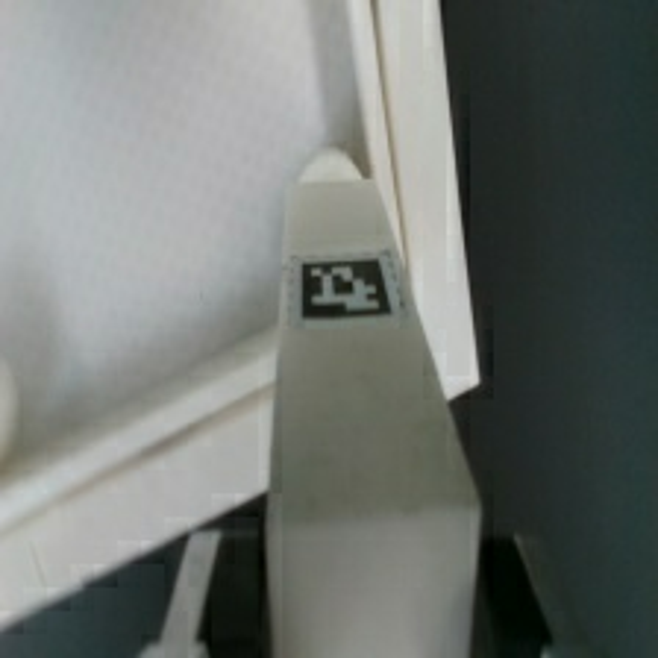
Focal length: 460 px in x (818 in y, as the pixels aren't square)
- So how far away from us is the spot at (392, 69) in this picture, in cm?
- 17 cm
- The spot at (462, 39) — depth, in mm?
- 195 mm
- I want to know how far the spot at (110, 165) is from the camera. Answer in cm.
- 19 cm
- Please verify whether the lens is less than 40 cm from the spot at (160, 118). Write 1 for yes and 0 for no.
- 1
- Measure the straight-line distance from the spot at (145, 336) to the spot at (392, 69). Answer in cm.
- 12 cm
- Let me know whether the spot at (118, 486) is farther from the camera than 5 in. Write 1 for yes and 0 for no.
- 1
